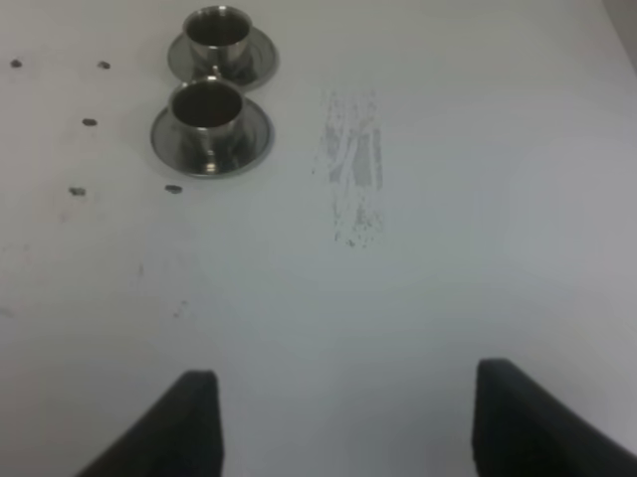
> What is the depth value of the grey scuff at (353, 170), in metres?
0.481 metres
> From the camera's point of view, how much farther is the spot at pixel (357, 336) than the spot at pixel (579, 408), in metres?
0.293 metres
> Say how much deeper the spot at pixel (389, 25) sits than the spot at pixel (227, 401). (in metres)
0.228 metres
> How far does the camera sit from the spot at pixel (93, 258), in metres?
0.424 metres
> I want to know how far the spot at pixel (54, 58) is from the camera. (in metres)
0.549 metres
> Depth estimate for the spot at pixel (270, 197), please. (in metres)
0.462 metres
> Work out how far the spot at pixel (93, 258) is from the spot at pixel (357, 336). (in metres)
0.191 metres
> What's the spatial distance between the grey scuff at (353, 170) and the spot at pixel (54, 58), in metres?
0.294 metres
